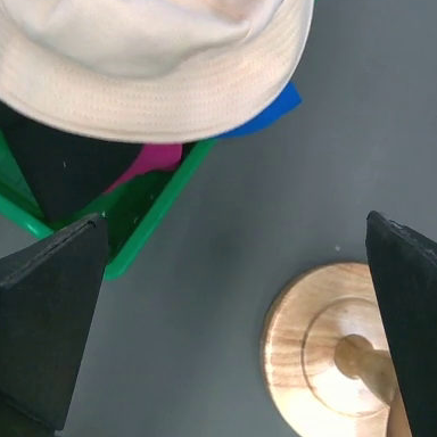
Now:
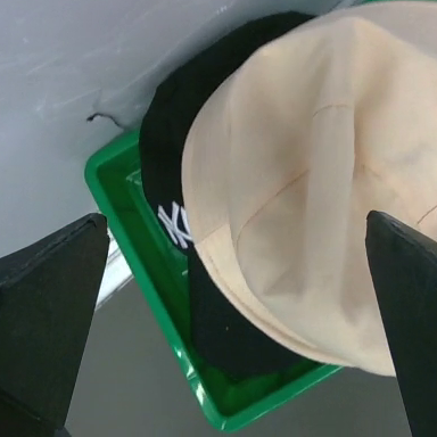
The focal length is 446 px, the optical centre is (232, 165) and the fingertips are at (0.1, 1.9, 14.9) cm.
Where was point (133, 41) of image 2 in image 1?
out of view
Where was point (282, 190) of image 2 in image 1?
out of view
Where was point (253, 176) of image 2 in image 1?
out of view
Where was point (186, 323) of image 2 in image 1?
[32, 201]
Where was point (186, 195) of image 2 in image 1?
out of view
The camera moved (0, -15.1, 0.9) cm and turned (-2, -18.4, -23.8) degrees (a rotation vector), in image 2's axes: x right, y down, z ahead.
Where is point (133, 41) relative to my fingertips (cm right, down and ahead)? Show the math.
Match in image 1: out of view, so can't triangulate
Depth by eye ≈ 28.9 cm
Right of the camera = (x - centre x) × depth / focal length = (133 - 232) × 28.9 / 446 = -6.4 cm
Down from the camera = (y - centre y) × depth / focal length = (41 - 165) × 28.9 / 446 = -8.0 cm
Offset = (right, down, depth) - fingertips = (-6.4, -8.0, 28.9) - (0.1, 1.9, 14.9) = (-6.5, -9.9, 14.0) cm
Between the fingers? no
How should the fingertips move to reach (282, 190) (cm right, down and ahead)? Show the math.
Match in image 1: out of view, so can't triangulate
Depth by eye ≈ 22.9 cm
Right of the camera = (x - centre x) × depth / focal length = (282 - 232) × 22.9 / 446 = 2.6 cm
Down from the camera = (y - centre y) × depth / focal length = (190 - 165) × 22.9 / 446 = 1.3 cm
Offset = (right, down, depth) - fingertips = (2.6, 1.3, 22.9) - (0.1, 1.9, 14.9) = (2.5, -0.6, 8.0) cm
Between the fingers? no
